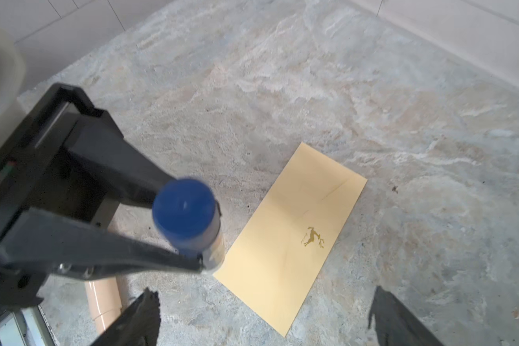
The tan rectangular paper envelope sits 26 cm from the gripper's fingertips.
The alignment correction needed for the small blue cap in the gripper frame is 3 cm to the left and 2 cm up.
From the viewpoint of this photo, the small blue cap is 11 cm away.
